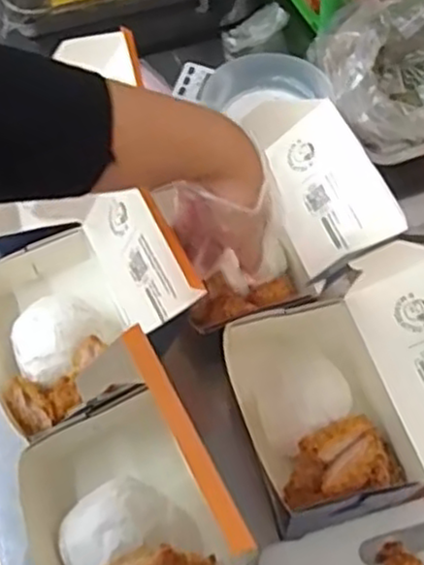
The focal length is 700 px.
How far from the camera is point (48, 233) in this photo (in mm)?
724

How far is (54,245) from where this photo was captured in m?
0.732

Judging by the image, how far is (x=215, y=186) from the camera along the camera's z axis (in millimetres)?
531

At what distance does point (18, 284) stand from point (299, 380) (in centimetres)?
30.1

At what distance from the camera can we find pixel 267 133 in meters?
0.739

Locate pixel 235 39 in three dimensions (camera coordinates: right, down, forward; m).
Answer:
(0.031, -0.336, 0.929)

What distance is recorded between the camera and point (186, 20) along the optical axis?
989mm

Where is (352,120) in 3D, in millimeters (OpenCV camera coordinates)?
(157, -181, 754)

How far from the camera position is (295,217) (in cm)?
71.0

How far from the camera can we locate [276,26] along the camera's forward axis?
3.037 feet

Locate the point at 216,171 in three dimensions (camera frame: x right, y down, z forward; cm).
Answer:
(0.4, -8.3, 51.2)

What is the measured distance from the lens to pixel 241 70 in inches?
33.20

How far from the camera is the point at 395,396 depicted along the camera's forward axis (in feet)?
2.056
